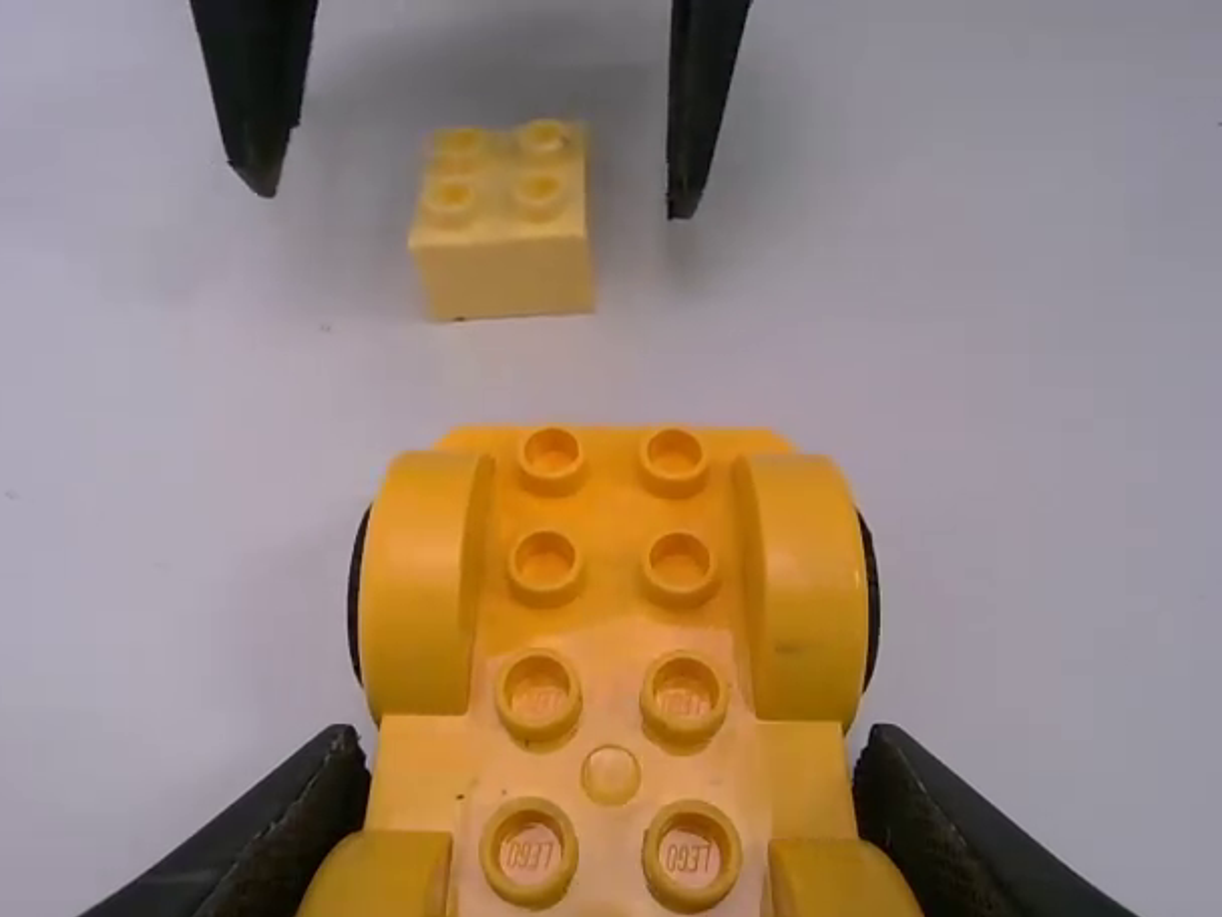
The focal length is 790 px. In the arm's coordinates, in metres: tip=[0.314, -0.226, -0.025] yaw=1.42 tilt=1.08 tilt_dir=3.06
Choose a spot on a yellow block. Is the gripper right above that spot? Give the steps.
Yellow block: pixel (501, 250)
Going straight down, the gripper lands at: (600, 775)
Error right in the picture ≈ -0.016 m
Error up in the picture ≈ 0.092 m
Picture right, in the arm's axes = (cos(yaw), sin(yaw)) = (cos(1.42), sin(1.42)) = (0.150, 0.989)
Picture up, in the arm's axes = (-sin(yaw), cos(yaw)) = (-0.989, 0.150)
Move = error right × picture right + error up × picture up = -0.016 × (0.150, 0.989) + 0.092 × (-0.989, 0.150) = (-0.093, -0.002) m
New position = tip + move = (0.314, -0.226) + (-0.093, -0.002) = (0.221, -0.228) m
Distance to move = √((-0.093)² + (-0.002)²) = 0.093 m
Lined up (within 0.02 m)? 0.093 ≥ 0.02, so no
